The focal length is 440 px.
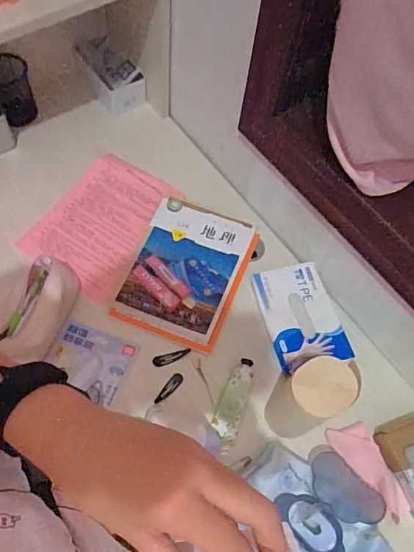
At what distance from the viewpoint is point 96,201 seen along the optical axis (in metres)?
0.887

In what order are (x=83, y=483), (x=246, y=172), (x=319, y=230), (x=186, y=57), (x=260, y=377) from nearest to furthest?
1. (x=83, y=483)
2. (x=260, y=377)
3. (x=319, y=230)
4. (x=246, y=172)
5. (x=186, y=57)

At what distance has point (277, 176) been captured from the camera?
80.8 cm

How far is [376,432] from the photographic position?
0.663 m

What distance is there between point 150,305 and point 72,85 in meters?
0.552

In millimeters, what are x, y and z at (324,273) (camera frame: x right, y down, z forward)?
(201, 4, 799)

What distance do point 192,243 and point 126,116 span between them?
399mm

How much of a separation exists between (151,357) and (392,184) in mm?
430

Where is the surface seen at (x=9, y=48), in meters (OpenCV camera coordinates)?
(-0.388, -0.428, 0.918)

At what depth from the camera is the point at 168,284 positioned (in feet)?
2.494

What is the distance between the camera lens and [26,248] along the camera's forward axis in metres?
0.817

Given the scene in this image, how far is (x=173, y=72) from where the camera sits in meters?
1.009

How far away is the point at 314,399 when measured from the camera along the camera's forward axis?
55.4cm

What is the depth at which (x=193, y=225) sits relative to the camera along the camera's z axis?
33.34 inches

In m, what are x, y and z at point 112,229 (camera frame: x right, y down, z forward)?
(-0.181, -0.080, 0.846)

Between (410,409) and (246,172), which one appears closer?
(410,409)

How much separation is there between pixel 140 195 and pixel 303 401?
1.755 feet

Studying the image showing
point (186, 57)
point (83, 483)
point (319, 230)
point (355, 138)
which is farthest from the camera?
point (186, 57)

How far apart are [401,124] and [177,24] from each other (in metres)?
0.557

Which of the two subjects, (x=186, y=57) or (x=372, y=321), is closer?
(x=372, y=321)

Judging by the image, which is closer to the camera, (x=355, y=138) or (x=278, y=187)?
(x=355, y=138)

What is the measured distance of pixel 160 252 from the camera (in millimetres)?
808

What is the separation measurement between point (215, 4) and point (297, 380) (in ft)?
2.275
